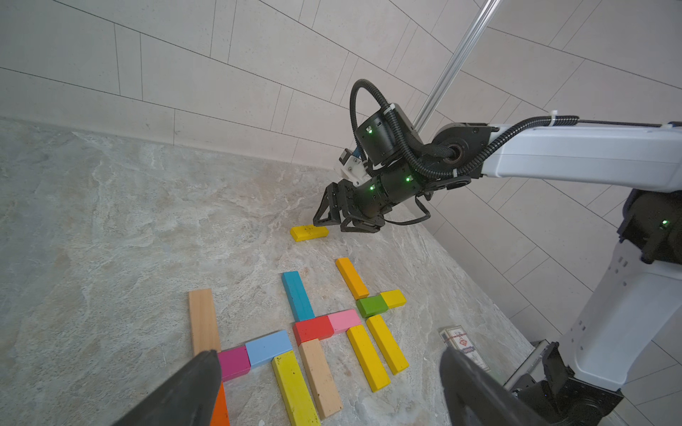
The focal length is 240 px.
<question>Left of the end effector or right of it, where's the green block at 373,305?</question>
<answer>right</answer>
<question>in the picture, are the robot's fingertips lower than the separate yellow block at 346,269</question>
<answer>yes</answer>
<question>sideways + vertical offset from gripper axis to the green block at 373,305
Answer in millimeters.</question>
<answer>right 80, then down 250</answer>
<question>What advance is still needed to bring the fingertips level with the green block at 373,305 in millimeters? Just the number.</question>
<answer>279</answer>
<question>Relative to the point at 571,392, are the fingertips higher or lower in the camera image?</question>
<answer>higher</answer>
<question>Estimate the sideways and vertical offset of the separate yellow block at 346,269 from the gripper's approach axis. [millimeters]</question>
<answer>right 32, then down 216</answer>
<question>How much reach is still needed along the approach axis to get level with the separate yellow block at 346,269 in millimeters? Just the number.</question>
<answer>338</answer>
